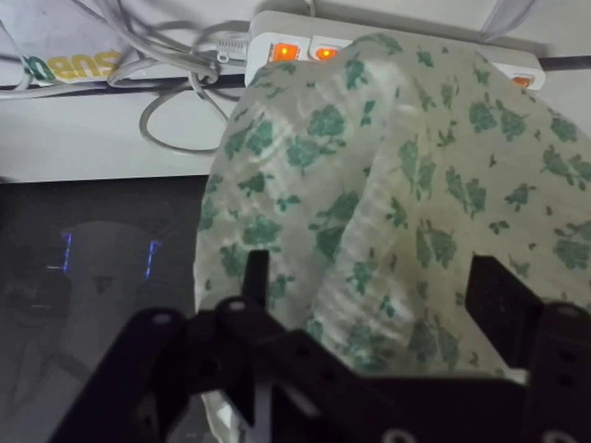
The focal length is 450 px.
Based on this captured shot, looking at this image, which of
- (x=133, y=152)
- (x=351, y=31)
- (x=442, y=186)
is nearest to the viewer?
(x=442, y=186)

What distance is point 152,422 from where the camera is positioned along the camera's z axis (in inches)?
3.56

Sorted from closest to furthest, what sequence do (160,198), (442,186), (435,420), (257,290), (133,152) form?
(435,420) → (257,290) → (442,186) → (133,152) → (160,198)

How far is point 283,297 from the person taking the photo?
6.64 inches

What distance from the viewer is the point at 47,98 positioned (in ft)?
1.739

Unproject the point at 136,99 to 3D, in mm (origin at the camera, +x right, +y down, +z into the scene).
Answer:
(-189, -145, 533)

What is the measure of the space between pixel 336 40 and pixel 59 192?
0.490 m

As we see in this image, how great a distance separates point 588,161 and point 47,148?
2.015ft

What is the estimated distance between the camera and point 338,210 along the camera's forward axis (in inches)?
6.61

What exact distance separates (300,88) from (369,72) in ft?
0.097

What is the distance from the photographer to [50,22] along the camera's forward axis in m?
0.432

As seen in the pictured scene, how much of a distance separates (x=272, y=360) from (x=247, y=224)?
0.298 ft

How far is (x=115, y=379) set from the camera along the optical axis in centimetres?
9.0

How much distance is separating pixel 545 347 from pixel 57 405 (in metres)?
0.773

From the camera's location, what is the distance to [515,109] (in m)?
0.212

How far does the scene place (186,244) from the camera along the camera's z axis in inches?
27.75

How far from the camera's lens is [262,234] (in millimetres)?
175

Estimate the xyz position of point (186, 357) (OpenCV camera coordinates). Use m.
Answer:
(-0.027, 0.034, 0.111)

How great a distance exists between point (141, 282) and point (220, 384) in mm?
624

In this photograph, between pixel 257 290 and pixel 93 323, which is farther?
pixel 93 323

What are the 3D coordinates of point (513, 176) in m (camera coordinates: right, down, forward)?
(0.096, -0.020, 0.201)

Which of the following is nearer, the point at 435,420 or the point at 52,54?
the point at 435,420
